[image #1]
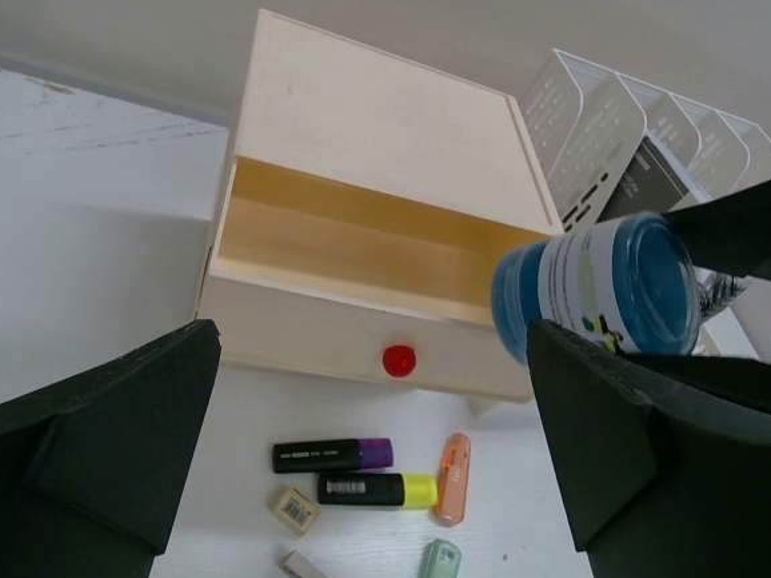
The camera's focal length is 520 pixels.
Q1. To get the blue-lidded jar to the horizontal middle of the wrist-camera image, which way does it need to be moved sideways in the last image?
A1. Left.

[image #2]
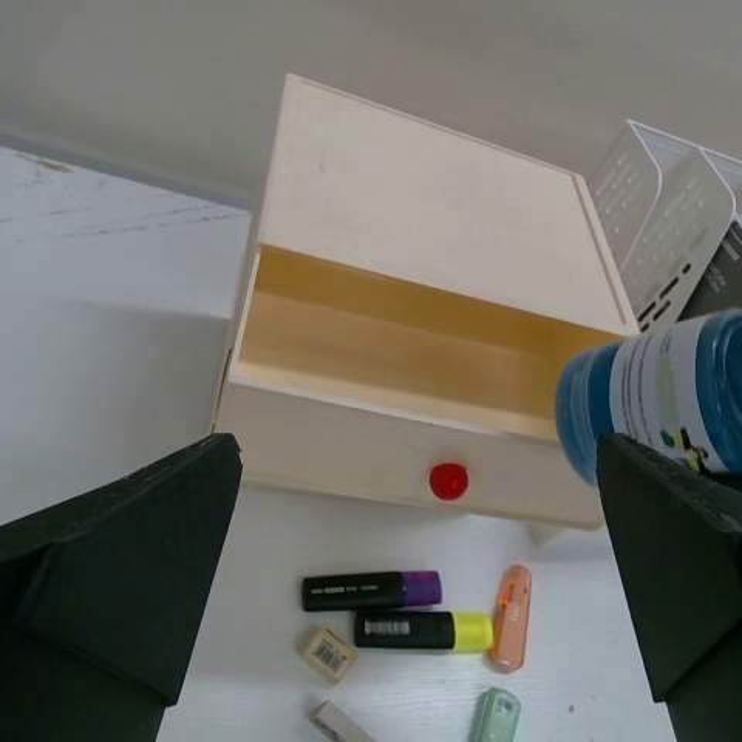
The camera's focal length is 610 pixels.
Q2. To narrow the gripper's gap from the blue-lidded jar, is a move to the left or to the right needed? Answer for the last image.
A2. Right.

